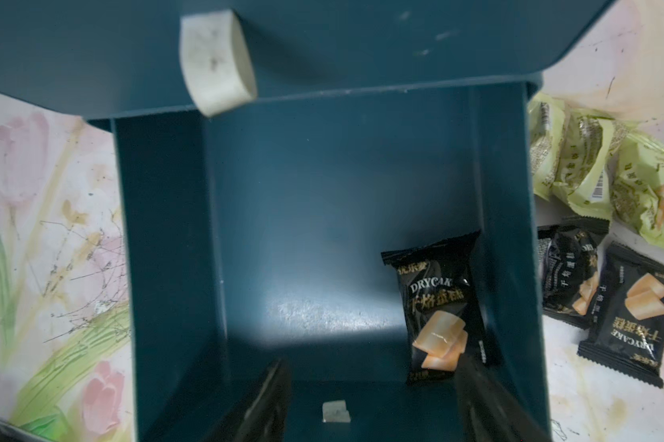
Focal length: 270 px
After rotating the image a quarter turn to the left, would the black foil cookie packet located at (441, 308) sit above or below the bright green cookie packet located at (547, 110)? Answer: below
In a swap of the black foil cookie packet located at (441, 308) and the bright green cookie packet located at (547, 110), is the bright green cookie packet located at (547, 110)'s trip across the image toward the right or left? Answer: left
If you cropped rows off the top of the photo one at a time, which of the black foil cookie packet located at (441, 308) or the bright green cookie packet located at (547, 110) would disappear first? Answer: the bright green cookie packet
